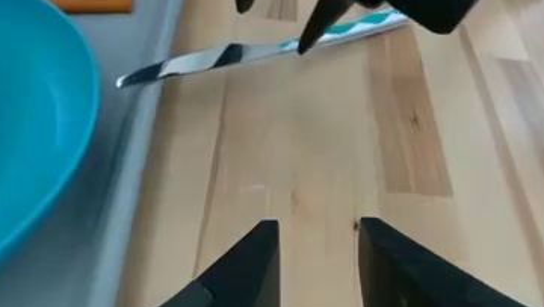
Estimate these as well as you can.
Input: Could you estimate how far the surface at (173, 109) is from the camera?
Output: 11.6 inches
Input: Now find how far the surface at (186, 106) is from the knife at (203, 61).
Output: 1.2 inches
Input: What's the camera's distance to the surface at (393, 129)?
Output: 11.9 inches
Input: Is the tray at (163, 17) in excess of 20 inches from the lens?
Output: no
